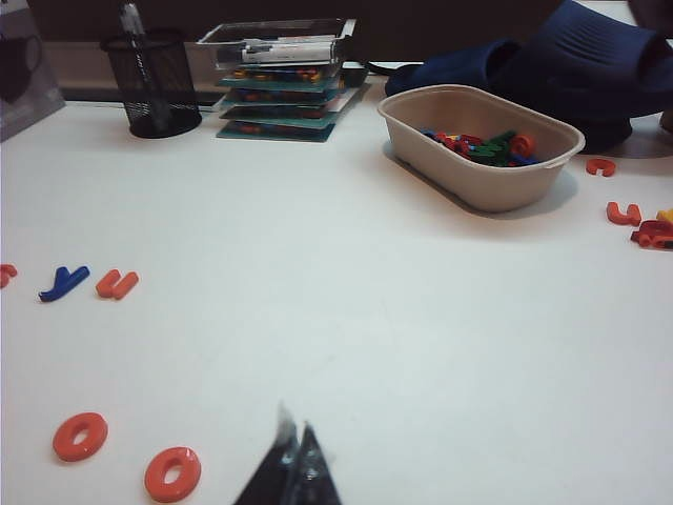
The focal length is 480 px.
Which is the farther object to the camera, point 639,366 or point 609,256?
point 609,256

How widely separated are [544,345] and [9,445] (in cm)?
29.0

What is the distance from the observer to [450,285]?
323 millimetres

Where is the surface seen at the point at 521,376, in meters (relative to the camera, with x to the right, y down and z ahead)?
(0.097, 0.068, 0.261)

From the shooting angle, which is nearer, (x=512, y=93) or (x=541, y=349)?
(x=541, y=349)

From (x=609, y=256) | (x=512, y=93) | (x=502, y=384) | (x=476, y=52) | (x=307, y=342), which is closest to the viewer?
(x=502, y=384)

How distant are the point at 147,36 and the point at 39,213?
24.3cm

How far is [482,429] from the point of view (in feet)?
0.775

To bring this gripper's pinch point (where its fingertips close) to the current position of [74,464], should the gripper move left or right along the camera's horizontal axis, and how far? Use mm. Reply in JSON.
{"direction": "left", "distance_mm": 120}

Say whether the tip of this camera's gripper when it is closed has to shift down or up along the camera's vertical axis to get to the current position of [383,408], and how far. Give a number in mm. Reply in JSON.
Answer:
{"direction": "down", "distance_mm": 45}

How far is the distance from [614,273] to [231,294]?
0.260 m

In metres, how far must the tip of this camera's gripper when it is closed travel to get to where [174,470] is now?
0.163

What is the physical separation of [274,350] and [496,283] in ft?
0.506

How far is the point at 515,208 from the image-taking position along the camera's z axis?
1.277 feet

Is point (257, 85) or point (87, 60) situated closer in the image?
point (257, 85)

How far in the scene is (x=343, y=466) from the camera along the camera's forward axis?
22.4cm

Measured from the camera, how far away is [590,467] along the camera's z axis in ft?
0.716

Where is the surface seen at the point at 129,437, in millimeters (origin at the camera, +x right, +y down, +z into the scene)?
(-107, 93, 241)

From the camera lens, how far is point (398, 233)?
376mm

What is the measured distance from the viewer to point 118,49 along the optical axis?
49.5 cm

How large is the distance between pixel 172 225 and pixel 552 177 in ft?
1.005

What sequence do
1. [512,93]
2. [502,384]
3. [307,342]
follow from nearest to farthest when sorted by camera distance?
[502,384] < [307,342] < [512,93]

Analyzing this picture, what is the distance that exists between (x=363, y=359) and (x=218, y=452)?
0.299 feet

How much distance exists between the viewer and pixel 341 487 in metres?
0.216

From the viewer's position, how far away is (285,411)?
250 millimetres

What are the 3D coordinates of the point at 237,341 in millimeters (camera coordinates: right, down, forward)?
(-64, 55, 291)

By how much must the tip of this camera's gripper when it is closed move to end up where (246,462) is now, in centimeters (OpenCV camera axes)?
(-3.7, 6.3, 13.2)
